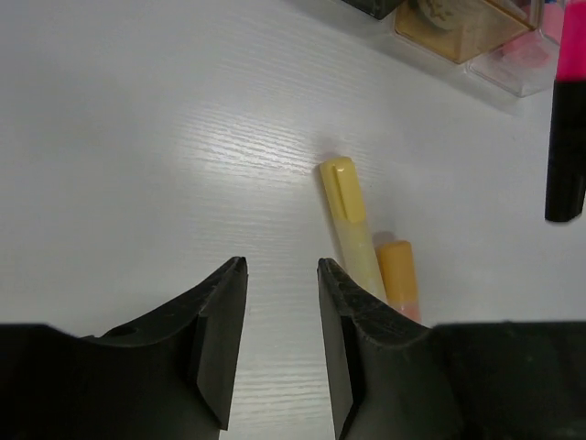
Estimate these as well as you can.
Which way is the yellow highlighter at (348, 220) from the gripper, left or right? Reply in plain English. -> To reach the yellow highlighter at (348, 220), the hand has to go right.
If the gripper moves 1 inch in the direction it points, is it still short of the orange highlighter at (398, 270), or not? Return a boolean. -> True
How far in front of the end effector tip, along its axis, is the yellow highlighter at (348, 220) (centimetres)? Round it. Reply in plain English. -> Looking down the gripper's axis, the fingertips are behind the yellow highlighter at (348, 220) by 7 centimetres.
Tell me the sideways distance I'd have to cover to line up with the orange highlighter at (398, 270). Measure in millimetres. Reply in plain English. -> The left/right displacement of the orange highlighter at (398, 270) relative to the tool tip is 78 millimetres to the right.
